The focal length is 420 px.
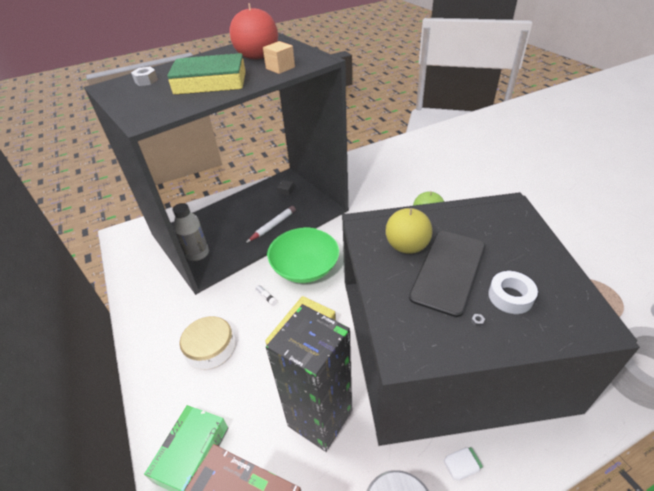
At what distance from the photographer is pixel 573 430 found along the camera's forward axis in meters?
0.58

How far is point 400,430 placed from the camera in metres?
0.55

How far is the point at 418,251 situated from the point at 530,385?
21.3 cm

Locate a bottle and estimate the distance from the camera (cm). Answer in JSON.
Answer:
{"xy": [189, 232], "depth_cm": 79.6}

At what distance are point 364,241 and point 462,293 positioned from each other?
161 mm

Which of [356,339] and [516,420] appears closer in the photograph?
[516,420]

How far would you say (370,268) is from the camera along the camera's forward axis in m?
0.59

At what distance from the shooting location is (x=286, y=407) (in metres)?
0.55

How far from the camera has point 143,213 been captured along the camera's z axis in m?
0.86

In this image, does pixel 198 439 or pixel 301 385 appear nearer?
pixel 301 385

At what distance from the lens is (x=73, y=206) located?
93.32 inches

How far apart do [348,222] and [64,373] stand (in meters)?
0.51

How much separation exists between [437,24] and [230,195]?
50.31 inches

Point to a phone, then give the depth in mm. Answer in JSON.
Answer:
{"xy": [448, 273], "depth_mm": 562}

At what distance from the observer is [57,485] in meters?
0.53

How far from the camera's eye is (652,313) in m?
0.71

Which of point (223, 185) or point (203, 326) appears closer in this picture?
point (203, 326)

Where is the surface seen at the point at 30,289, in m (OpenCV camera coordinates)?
(-0.468, 0.069, 0.669)

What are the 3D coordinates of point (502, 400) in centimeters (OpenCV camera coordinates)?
(21.9, 19.3, 52.9)

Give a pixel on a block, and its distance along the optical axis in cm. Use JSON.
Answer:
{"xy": [279, 57], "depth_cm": 67.8}
